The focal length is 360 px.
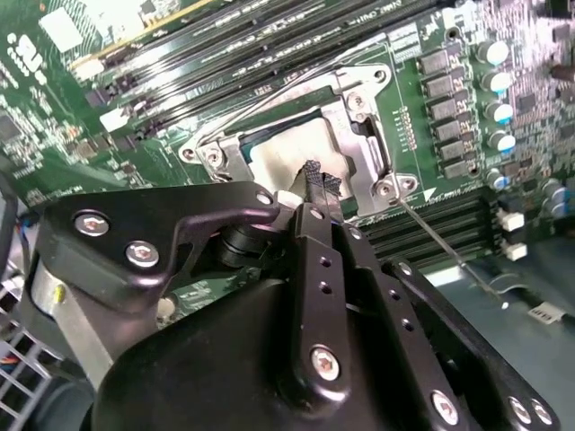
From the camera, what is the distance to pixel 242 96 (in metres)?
0.155

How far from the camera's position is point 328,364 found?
0.205 feet

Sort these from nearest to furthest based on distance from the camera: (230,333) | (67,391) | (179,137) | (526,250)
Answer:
(230,333) < (179,137) < (526,250) < (67,391)

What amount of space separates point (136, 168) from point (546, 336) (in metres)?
0.208

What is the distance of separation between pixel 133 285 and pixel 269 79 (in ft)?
0.372

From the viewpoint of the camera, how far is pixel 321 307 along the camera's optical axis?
0.245 ft

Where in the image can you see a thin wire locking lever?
[435, 237]

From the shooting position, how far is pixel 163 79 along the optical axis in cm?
15.1

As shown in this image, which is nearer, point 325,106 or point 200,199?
point 200,199

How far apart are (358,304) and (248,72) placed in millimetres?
106

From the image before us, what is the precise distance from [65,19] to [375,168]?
14.3cm

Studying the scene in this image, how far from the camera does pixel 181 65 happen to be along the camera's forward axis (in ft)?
0.485

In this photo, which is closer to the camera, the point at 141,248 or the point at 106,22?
the point at 141,248

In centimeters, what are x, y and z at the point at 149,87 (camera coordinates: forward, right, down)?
(15.2, -5.9, -5.4)

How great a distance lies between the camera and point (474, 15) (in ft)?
0.460

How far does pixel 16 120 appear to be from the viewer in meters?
0.164

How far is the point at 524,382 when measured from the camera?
0.087 m

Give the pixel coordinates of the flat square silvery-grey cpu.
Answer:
[270,162]

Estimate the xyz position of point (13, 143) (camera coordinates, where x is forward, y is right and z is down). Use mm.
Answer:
(170, -131, -34)
